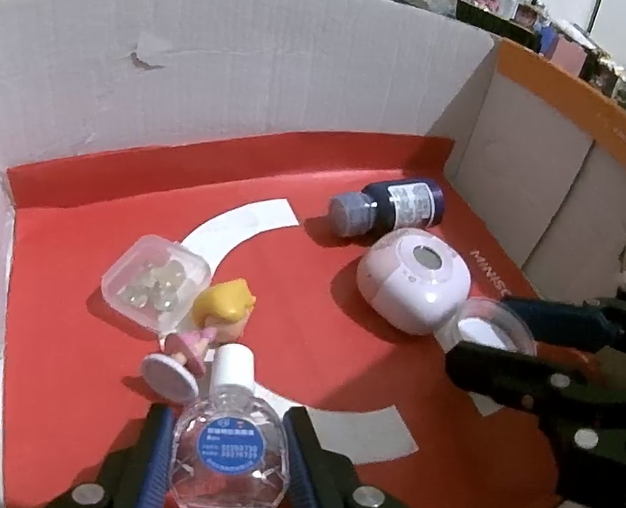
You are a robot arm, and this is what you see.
- est. distance the pink doll figurine at [206, 332] to the spot at pixel [212, 161]: 10.1 cm
- the pink doll figurine at [206, 332] observed depth: 12.8 cm
- the spot at pixel [327, 389] distance from lens: 13.9 cm
- the spot at pixel [385, 98] distance from lens: 21.8 cm
- nearer item, the spot at pixel [157, 247] vs the spot at pixel [459, 477]: The spot at pixel [459, 477]
